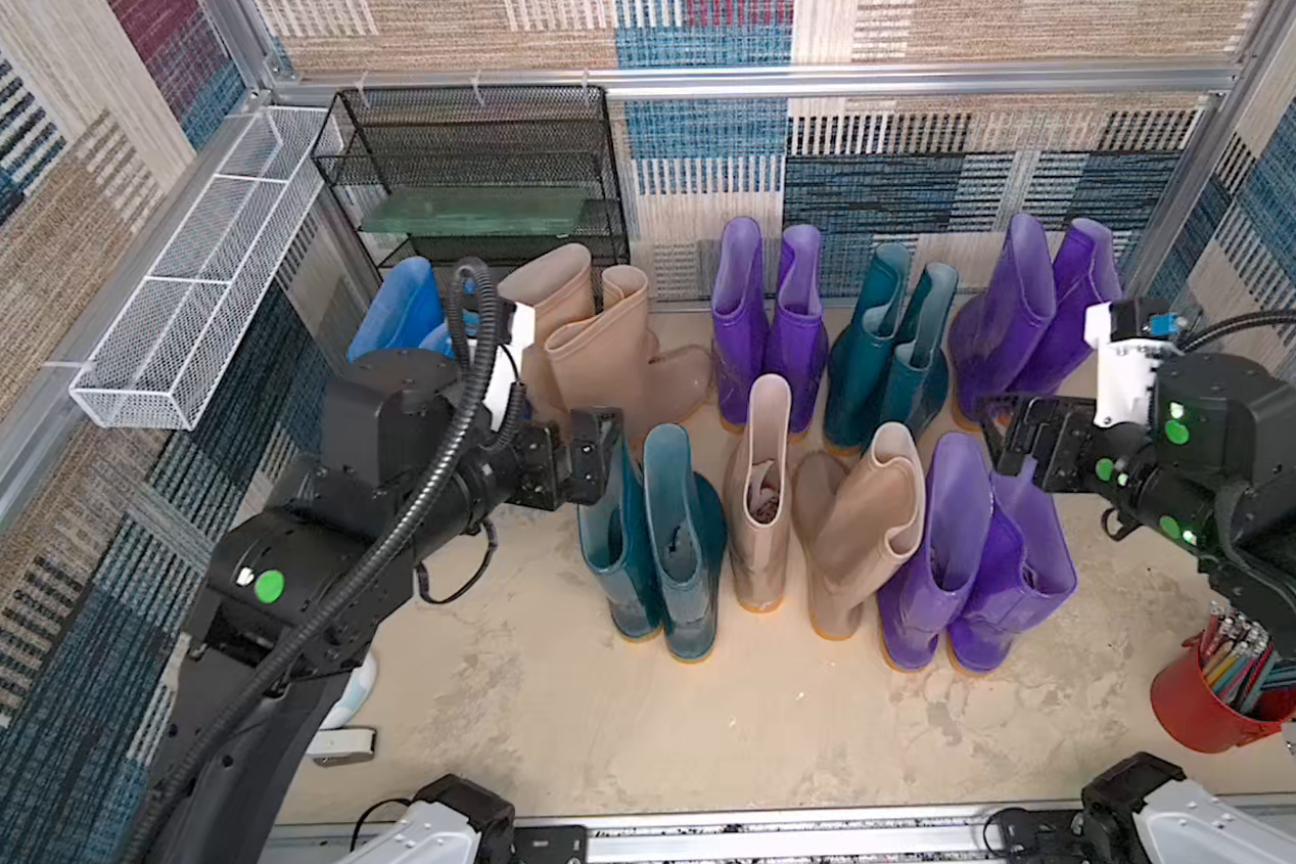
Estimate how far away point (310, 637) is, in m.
0.345
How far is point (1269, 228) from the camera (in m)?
0.944
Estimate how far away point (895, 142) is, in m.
1.061
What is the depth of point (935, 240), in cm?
120.0
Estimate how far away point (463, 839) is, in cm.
62.1
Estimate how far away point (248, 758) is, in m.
0.364
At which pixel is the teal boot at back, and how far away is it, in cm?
(862, 346), 85.0 cm
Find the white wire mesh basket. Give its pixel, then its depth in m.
(173, 339), 0.735 m
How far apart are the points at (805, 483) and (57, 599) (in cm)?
74.8
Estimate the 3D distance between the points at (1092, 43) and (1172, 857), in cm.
86.0
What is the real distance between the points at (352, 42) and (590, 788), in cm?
88.8
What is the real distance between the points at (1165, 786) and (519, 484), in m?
0.592
